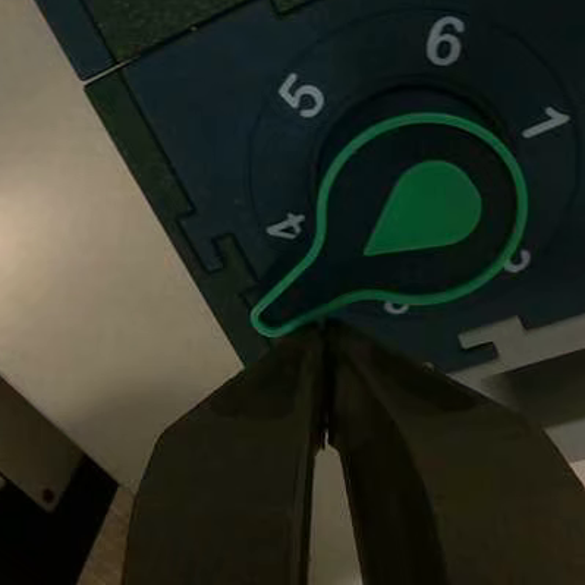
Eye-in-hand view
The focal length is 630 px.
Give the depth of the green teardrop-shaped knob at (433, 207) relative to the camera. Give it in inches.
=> ~5 inches
